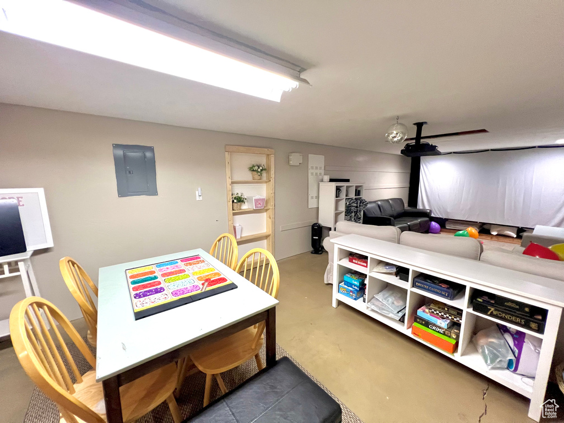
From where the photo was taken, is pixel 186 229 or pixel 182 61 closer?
pixel 182 61

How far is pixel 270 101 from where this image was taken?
1795 millimetres

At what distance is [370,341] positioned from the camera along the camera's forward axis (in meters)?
1.91

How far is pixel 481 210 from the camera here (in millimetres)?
5711

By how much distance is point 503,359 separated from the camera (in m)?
1.41

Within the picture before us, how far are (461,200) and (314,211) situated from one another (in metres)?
4.82

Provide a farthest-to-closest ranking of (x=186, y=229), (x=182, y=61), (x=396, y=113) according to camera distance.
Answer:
(x=186, y=229)
(x=396, y=113)
(x=182, y=61)

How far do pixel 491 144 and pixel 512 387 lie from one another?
496 centimetres

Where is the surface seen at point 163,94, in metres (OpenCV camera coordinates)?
(-0.92, -0.91, 1.61)

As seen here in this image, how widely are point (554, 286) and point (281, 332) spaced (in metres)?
2.01

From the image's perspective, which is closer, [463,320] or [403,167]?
[463,320]

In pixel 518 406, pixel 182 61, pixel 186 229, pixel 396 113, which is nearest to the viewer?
pixel 182 61

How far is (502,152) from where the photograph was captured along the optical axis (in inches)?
210

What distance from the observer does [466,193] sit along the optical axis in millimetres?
5906

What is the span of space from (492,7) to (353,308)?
2.50 meters

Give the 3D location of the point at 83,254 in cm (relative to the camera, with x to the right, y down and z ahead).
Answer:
(-208, 45, 217)

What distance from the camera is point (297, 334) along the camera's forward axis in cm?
200

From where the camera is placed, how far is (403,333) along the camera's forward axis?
191 centimetres

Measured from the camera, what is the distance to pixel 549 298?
1.17 meters

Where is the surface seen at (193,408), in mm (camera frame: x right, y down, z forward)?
(-589, 1312, 1384)

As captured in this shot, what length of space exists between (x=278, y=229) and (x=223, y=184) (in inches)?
51.1

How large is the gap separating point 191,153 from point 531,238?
524cm

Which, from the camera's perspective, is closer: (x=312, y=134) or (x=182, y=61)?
(x=182, y=61)
